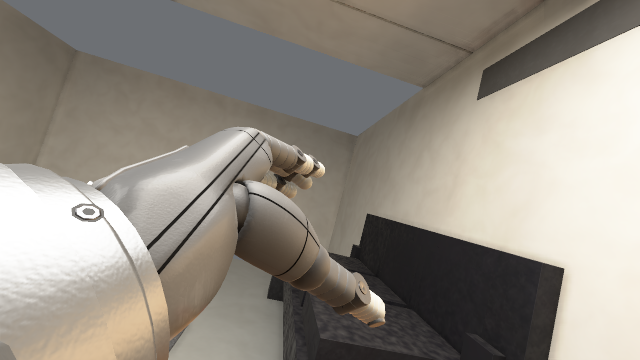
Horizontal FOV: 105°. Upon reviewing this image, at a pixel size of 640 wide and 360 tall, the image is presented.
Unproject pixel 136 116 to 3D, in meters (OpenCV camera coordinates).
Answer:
(-3.815, -1.320, 5.119)

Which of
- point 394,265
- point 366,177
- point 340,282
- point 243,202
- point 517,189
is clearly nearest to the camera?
point 243,202

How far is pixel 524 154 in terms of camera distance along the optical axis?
1477 mm

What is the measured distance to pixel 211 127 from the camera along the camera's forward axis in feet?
17.48

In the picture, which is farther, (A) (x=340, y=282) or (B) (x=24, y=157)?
(B) (x=24, y=157)

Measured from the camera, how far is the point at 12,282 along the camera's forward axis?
27 millimetres

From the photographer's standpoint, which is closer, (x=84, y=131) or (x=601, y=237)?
(x=601, y=237)

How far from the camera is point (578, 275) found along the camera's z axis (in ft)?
3.52

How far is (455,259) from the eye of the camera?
1625 millimetres

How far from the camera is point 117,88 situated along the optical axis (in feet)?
16.69

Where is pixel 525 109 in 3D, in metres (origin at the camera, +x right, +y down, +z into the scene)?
(1.297, -0.445, 1.554)

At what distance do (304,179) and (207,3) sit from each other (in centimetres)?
320.2

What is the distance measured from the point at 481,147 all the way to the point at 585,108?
633 mm

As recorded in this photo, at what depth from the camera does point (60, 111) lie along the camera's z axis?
491.9 centimetres

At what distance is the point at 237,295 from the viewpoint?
2.90 metres

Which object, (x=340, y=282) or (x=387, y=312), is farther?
(x=387, y=312)

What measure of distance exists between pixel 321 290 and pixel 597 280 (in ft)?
4.92

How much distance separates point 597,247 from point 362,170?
3.65 meters

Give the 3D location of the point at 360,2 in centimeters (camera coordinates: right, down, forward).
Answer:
(33.5, -146.9, 203.8)

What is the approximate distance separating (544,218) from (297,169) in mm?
1631

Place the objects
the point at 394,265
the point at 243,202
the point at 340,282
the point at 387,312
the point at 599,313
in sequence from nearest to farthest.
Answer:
the point at 243,202 → the point at 340,282 → the point at 599,313 → the point at 387,312 → the point at 394,265

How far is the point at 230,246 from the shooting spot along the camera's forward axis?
6.8 centimetres

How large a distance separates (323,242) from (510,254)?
4.53 metres
